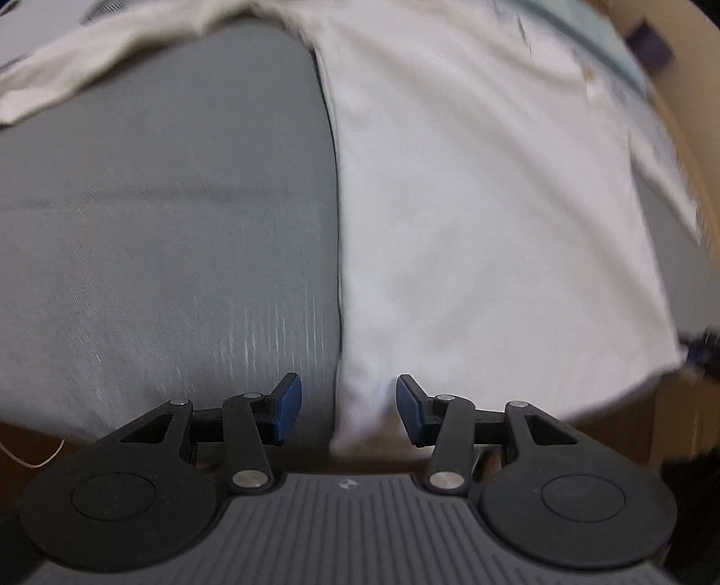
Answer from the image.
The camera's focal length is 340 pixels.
> In the actual world, the point at (526, 558) is how far from the white shirt at (486, 216) (mm)?
223
> Which of the bed at (157, 224) and the point at (511, 190) is at the front, depth-wise?
bed at (157, 224)
> Note to self: check how much farther the point at (588, 230) is from the camera than the point at (110, 109). Give it in mm.
96
> Is the separation between the white shirt at (486, 216) and the camera under 100 mm?
nope
> is the point at (213, 28) further away than 400 mm from cam
nope
